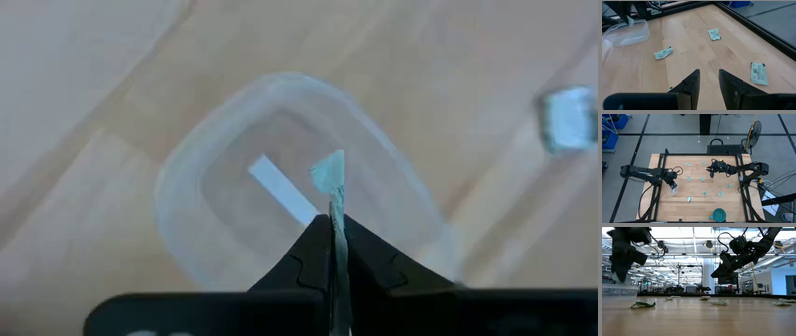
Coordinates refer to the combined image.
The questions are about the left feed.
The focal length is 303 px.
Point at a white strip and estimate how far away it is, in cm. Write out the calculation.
Pixel: (279, 187)
Endpoints: (274, 199), (292, 182)
Apparent size = √((292 − 274)² + (199 − 182)²) = 25 px
True size ≈ 1.2 cm
Depth = focal length × true size / apparent size = 303 × 1.2 / 25 = 14.5 cm
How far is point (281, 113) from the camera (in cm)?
14.8
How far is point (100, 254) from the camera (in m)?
0.142
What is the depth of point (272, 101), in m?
0.146
